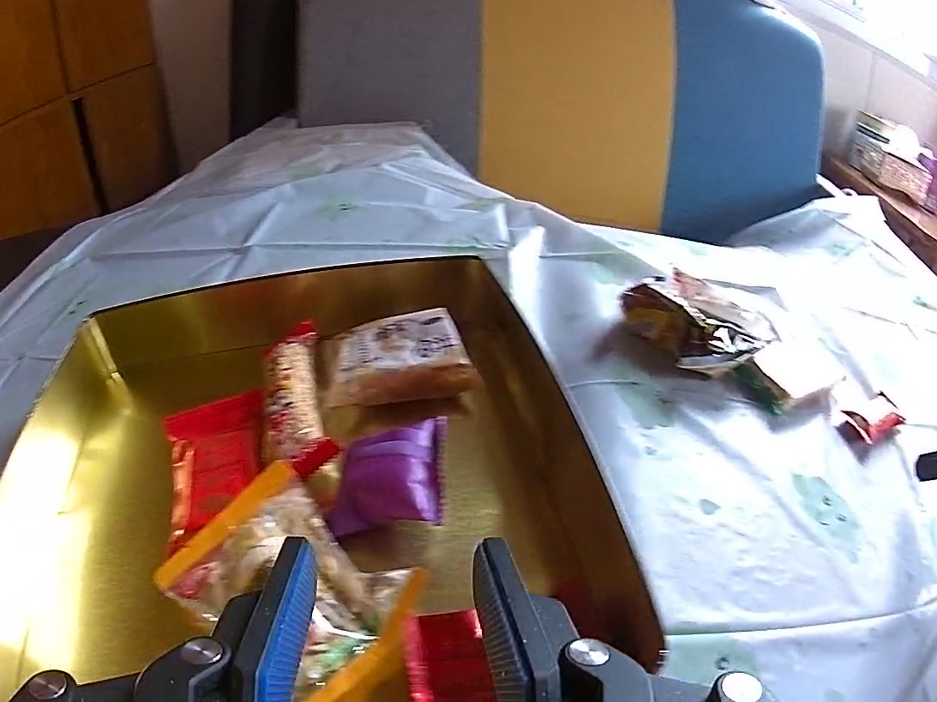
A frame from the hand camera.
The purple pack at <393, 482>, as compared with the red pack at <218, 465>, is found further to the right in the image.
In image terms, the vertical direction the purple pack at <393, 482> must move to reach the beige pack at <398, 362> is up.
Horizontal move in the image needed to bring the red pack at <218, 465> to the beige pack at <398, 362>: right.
